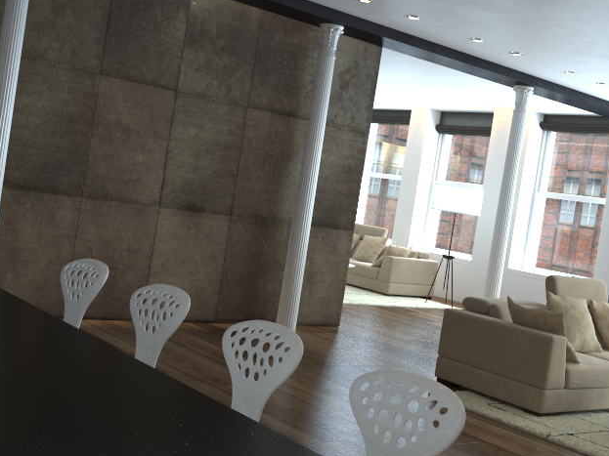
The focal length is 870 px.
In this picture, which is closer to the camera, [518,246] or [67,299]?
[67,299]

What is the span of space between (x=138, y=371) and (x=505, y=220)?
798cm

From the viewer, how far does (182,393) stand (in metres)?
2.30

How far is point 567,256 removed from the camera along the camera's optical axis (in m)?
12.4

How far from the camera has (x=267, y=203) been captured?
8.15 meters

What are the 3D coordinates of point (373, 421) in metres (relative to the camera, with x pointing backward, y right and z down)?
(-2.51, 0.20, 0.56)

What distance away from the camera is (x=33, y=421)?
1864 mm

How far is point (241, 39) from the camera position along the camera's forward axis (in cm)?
774

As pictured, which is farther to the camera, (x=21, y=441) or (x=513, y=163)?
(x=513, y=163)

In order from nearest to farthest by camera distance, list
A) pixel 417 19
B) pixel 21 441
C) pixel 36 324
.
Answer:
pixel 21 441, pixel 36 324, pixel 417 19

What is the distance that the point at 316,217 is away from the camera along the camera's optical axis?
8.55 metres

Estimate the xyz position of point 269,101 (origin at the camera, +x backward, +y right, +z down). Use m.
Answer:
(-8.02, -0.33, -1.18)

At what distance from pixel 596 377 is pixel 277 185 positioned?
3350 millimetres

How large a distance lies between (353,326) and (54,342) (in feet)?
21.7

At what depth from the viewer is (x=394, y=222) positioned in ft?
47.9

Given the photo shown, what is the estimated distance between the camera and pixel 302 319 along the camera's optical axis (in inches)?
339

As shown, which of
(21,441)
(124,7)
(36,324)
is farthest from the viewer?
(124,7)

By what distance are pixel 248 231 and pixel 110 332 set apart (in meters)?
1.80

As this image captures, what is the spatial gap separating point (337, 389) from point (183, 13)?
3466 millimetres

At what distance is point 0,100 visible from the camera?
6178 millimetres

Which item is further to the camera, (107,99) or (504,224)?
(504,224)

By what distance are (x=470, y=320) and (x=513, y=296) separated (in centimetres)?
631

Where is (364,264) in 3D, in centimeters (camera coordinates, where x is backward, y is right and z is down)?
(-1305, 89, 54)
